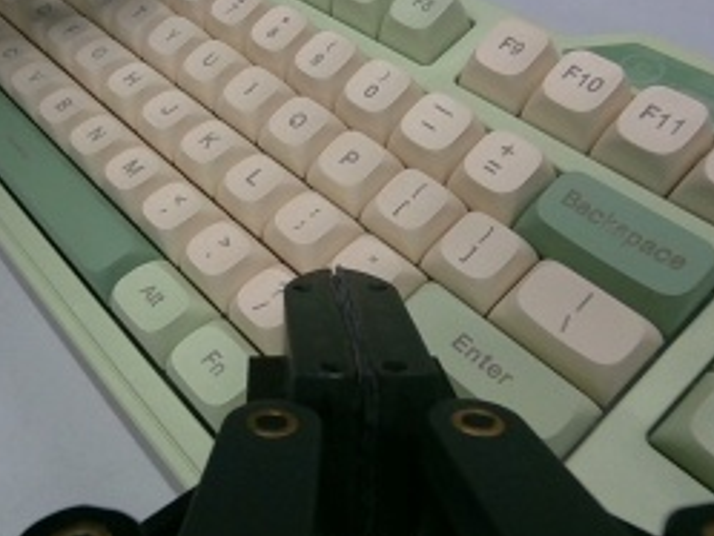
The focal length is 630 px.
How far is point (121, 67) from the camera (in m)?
0.184
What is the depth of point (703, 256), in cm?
11.5
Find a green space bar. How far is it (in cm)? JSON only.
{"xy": [101, 245], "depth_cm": 15.3}
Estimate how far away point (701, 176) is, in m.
0.124
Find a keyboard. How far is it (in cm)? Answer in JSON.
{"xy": [216, 121], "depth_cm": 16.6}
